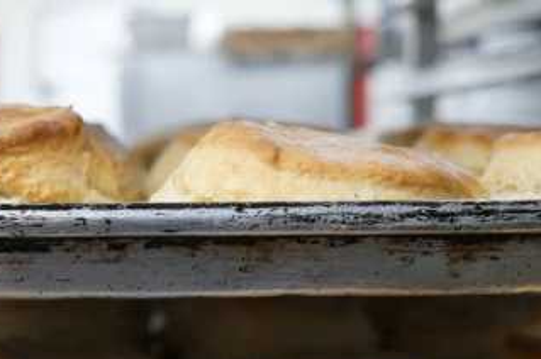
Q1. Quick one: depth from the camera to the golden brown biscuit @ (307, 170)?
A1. It's about 0.365 meters away.

